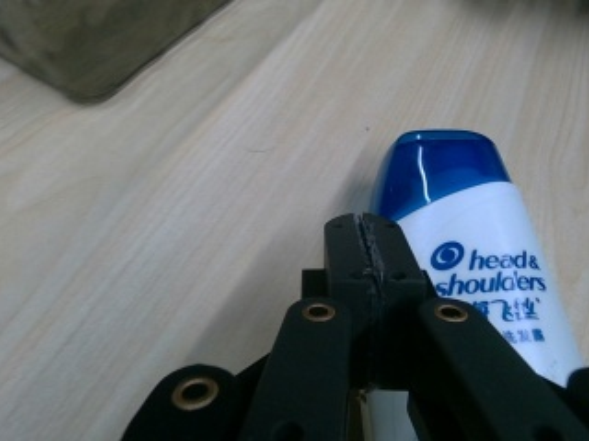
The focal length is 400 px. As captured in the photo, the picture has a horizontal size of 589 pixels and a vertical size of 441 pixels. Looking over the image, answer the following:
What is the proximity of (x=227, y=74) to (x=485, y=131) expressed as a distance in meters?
0.12

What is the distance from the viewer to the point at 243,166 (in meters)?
0.15

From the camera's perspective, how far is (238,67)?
0.18m

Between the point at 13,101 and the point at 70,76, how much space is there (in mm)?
26

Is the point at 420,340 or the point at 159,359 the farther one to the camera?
the point at 159,359

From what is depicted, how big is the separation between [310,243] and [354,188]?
31mm

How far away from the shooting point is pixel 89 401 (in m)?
0.11

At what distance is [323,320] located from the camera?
0.07 metres

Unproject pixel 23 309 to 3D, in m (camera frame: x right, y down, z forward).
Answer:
(-0.076, 0.025, 0.118)

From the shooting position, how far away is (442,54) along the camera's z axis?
203mm

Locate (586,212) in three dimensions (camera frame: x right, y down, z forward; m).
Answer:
(0.129, -0.004, 0.167)

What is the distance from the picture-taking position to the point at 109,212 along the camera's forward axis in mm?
135

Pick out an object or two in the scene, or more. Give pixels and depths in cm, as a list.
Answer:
- bottle [475, 256]: 11.5 cm

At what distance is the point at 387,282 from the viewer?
77 mm

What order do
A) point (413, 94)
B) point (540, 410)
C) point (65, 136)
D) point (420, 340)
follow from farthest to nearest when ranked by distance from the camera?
point (413, 94) → point (65, 136) → point (420, 340) → point (540, 410)

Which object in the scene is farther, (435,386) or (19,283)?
(19,283)

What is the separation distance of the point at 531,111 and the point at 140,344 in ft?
0.66

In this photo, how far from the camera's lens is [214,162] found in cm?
15.0
